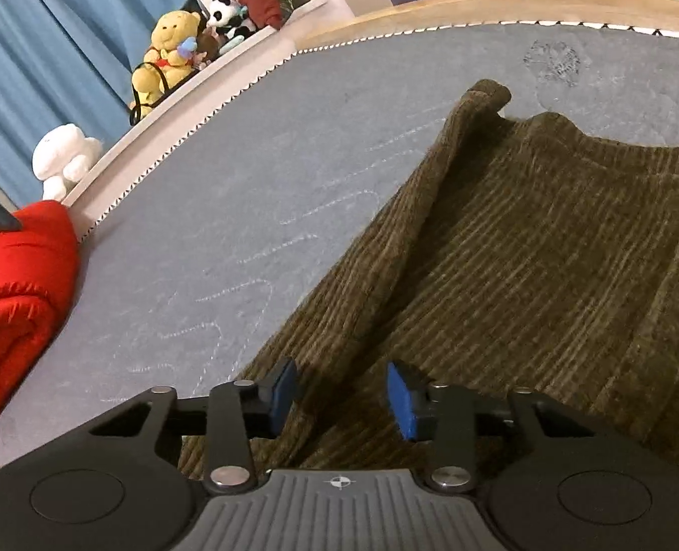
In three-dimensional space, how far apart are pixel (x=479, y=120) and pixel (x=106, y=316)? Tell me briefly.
About 51 centimetres, straight-line.

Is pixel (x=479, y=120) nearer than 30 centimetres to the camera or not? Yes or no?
Yes.

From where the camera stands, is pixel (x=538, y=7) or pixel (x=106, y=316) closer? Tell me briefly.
Closer: pixel (x=538, y=7)

